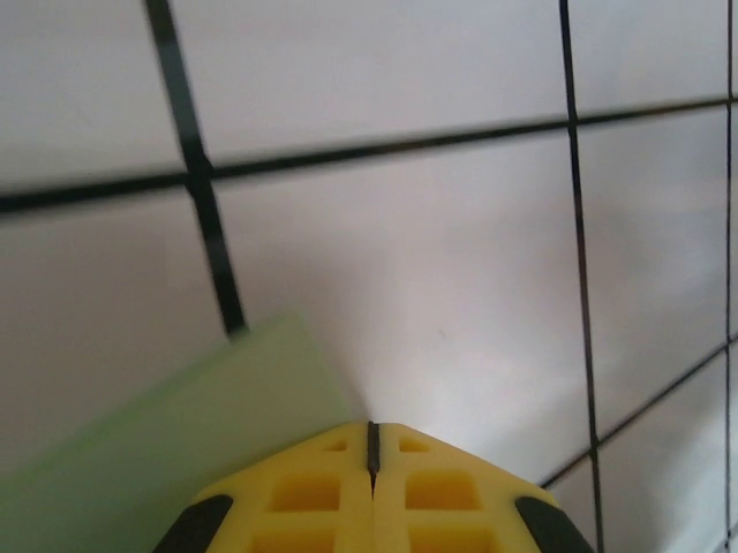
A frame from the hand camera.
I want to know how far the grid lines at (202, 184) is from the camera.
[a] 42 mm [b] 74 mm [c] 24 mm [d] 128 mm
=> b
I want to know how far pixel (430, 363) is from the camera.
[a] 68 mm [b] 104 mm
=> b
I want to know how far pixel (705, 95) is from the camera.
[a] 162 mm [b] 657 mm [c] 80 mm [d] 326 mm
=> a
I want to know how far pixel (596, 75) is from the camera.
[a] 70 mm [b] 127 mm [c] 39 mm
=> b
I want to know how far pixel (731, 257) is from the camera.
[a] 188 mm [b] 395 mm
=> a
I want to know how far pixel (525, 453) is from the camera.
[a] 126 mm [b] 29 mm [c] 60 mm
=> a
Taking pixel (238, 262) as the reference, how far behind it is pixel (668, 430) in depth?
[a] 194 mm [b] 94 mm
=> b
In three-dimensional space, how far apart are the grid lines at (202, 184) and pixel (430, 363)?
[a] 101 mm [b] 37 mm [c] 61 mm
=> c
